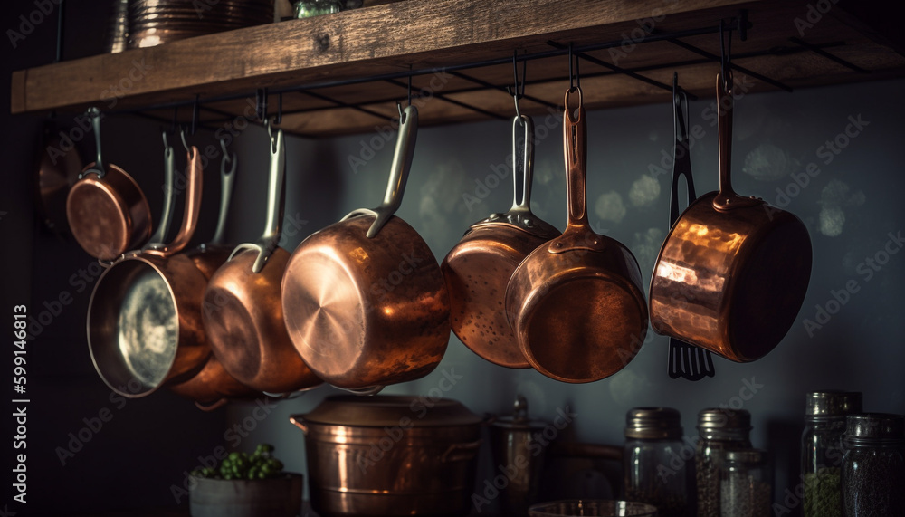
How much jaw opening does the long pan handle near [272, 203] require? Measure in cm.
Looks like 2.3 centimetres.
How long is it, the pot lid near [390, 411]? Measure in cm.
That's around 24.4 centimetres.
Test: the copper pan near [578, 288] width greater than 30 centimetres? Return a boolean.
false
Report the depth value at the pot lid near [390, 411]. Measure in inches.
It's about 73.2 inches away.
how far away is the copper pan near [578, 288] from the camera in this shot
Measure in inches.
I'd say 60.8 inches.
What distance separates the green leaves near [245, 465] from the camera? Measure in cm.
I'd estimate 192.1 centimetres.
